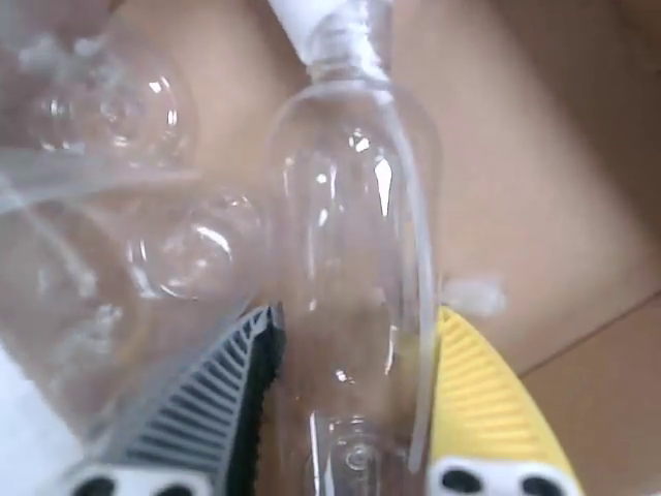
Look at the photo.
Query: how far away is point 229,104 from the camera in this shot
A rough figure will do.
Result: 12 centimetres from the camera.
Query: Along the viewing direction, how far away is point 465,468? A rough figure will do.
Result: I'd say 9 centimetres.
Query: From where this photo was taken, how far away is point 573,288? A rough figure will do.
Result: I'd estimate 12 centimetres.
Query: Which one is deeper in the image, point 511,51 or point 50,461?
Result: Point 50,461 is more distant.
Query: If I'm looking through this camera, how far away is point 203,151? A rough figure will do.
Result: Approximately 12 centimetres.
Query: Tell me the distance from the viewpoint to point 498,154. A rough figure will do.
Result: 11 centimetres from the camera.
